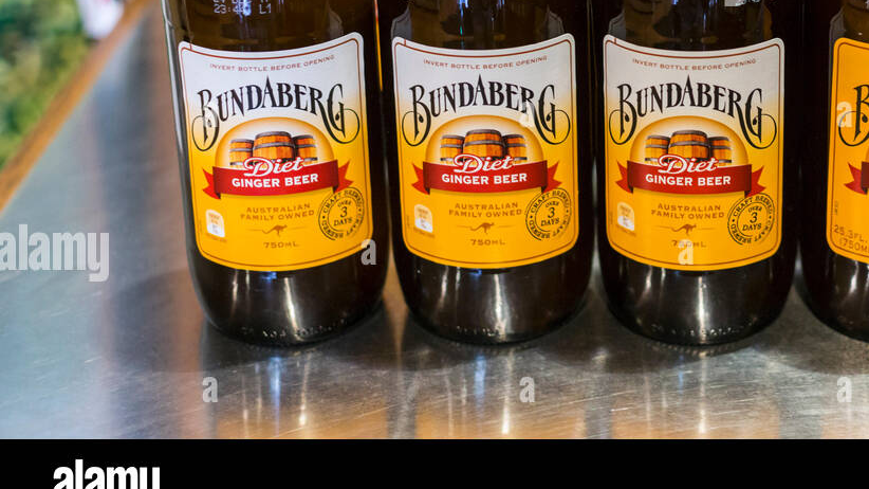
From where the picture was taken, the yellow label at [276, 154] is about 0.902 metres away.
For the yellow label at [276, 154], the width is 0.090 metres.
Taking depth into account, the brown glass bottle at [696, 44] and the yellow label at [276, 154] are 0.179 metres apart.
